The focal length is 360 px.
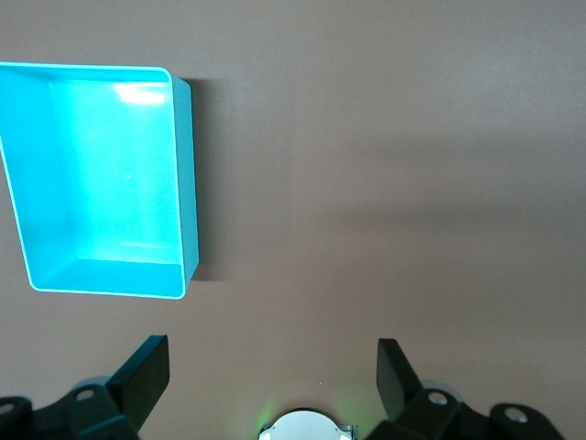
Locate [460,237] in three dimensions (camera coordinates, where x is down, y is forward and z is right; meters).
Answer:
(0.023, 0.587, 0.273)

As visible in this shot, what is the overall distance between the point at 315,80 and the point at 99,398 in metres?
0.503

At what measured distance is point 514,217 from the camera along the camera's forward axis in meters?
0.573

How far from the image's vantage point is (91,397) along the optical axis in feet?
0.336

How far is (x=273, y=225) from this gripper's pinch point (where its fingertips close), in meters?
0.435

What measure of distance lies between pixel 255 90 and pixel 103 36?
23.6cm

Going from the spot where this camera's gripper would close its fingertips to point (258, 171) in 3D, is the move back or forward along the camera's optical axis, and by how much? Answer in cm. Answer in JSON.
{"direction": "forward", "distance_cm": 40.4}

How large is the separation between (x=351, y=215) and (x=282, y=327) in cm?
24.4

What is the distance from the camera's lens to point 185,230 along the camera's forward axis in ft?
1.754

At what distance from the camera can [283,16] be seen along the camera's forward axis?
49.9 centimetres

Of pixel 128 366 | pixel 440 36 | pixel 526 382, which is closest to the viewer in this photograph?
pixel 128 366

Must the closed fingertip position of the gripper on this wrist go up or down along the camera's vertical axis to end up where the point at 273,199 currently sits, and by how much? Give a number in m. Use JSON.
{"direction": "up", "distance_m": 0.102}

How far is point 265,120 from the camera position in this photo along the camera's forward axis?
54.3 centimetres

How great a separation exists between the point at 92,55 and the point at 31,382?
64.8 centimetres

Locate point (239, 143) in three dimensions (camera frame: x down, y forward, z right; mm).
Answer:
(-126, 555, -88)

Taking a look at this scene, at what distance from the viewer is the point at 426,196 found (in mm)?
568

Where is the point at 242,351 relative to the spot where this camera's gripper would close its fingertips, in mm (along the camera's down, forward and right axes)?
(180, 508, -92)

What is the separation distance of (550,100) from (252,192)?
1.538 feet

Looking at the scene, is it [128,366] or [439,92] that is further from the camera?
[439,92]

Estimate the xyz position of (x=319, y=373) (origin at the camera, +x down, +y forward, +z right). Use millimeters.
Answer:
(287, 680, 45)

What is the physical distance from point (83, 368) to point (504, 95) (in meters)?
0.890

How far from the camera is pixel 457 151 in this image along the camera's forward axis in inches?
21.46

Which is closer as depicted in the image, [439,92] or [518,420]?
[518,420]

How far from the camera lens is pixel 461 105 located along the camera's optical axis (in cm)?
52.5

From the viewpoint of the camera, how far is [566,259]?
59.1 centimetres

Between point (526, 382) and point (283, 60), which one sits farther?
point (526, 382)

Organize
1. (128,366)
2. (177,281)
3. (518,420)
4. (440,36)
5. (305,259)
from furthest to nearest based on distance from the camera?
1. (305,259)
2. (177,281)
3. (440,36)
4. (128,366)
5. (518,420)
